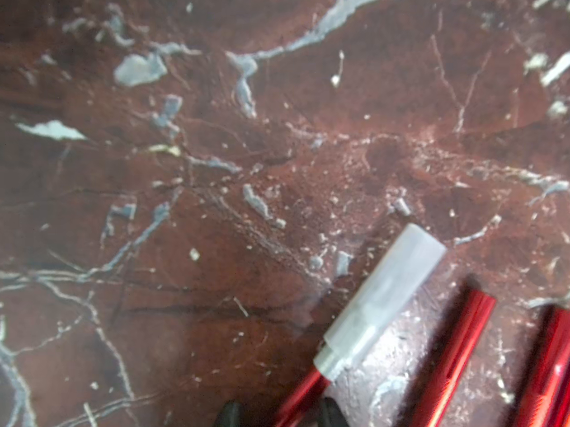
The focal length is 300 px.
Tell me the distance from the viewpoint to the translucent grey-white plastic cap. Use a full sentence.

The distance between the lens and the translucent grey-white plastic cap is 0.092 metres.

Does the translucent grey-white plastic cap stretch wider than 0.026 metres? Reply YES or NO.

NO

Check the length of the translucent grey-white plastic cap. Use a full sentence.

The true length of the translucent grey-white plastic cap, not its pixel size, is 0.052 metres.

